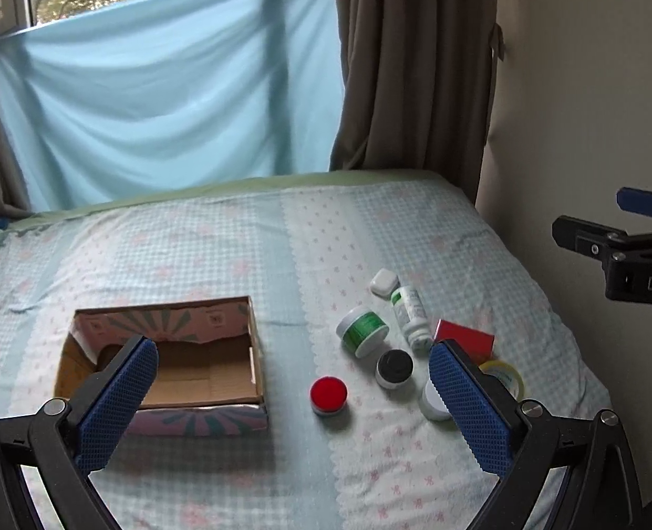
| the surface at (70,382) depth (from camera) | 14.0 inches |
| farther from camera (the red-lidded jar at (329,395) vs the white earbud case at (384,282)) | The white earbud case |
| estimated depth of the black-lidded jar at (395,369) | 17.7 inches |
| the green-labelled jar at (363,331) depth estimate | 18.8 inches |
| the surface at (496,401) camera distance | 3.2 inches |
| the surface at (301,207) vs the surface at (420,474) nearer | The surface at (420,474) |
| the surface at (527,154)-the surface at (283,109) closer to camera | The surface at (527,154) |
| the surface at (21,242) z distance from camera | 26.2 inches |
